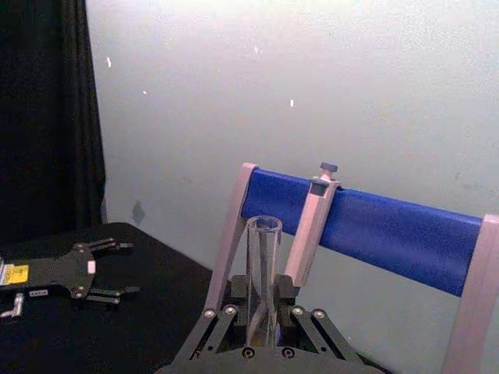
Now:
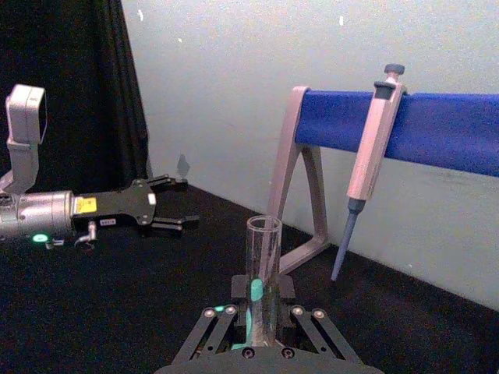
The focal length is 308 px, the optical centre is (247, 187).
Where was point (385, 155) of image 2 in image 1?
[319, 243]
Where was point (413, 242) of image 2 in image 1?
[352, 314]
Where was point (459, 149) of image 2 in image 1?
[382, 247]
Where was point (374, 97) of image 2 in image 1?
[310, 191]
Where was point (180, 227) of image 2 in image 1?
[118, 300]
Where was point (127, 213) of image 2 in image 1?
[61, 284]
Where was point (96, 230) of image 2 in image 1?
[23, 303]
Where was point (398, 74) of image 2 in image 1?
[332, 172]
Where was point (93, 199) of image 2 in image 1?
[26, 268]
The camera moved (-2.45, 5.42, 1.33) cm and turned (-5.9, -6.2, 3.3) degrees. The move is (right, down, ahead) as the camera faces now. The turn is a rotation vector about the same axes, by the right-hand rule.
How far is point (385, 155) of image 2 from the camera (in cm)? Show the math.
Same point in image 1: (319, 243)
Lens distortion: small
Without the rotation = (319, 243) rotated by (5.9, 6.2, -3.3) degrees = (356, 207)
Parallax in y = 207 - 155 = 52 px
Pixels from centre = 207 - 187 = 20 px
Depth = (focal length * move down - pixels from centre * move ahead) / parallax = (308 * 5.42 - 20 * 1.33) / 52 = (1669.36 - 26.6) / 52 = 1642.76 / 52 = 31.6 cm
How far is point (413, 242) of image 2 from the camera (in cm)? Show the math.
Same point in image 1: (352, 314)
Lens distortion: small
Without the rotation = (352, 314) rotated by (5.9, 6.2, -3.3) degrees = (393, 276)
Parallax in y = 276 - 242 = 34 px
Pixels from centre = 276 - 187 = 89 px
Depth = (focal length * move down - pixels from centre * move ahead) / parallax = (308 * 5.42 - 89 * 1.33) / 34 = (1669.36 - 118.37) / 34 = 1550.99 / 34 = 45.6 cm
